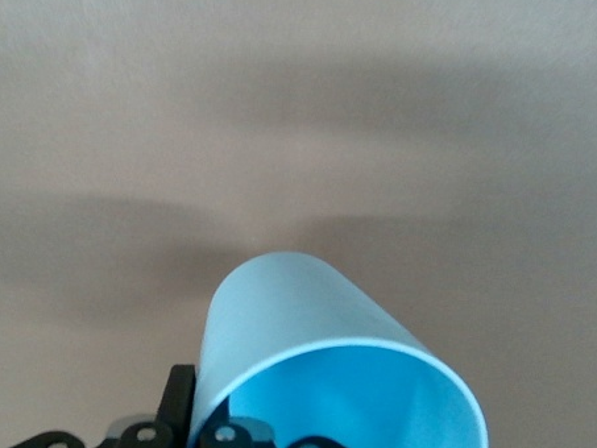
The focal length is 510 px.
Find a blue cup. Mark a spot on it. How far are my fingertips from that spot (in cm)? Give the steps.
Where the fingertips would meet: at (198, 413), depth: about 16.4 cm
Blue cup: at (295, 385), depth: about 21.1 cm
Forward = object depth - fingertip depth = 21.1 - 16.4 = 4.7 cm
Right of the fingertips: about 3.7 cm
Down from the fingertips: about 0.6 cm
Total distance = sqrt(forward^2 + right^2 + down^2) = sqrt(4.7^2 + 3.7^2 + 0.6^2) = 6.0 cm
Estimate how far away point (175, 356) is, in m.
0.296
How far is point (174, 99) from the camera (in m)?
0.243
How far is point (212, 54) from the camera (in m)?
0.235
